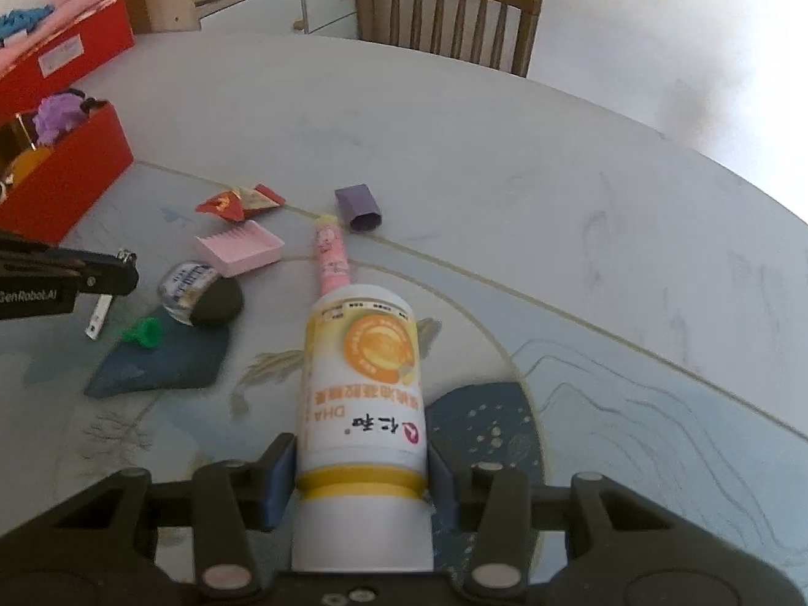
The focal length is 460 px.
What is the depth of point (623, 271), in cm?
25.5
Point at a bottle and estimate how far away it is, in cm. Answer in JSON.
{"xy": [364, 374], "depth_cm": 13.5}
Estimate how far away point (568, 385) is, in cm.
21.4
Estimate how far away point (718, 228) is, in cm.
27.8
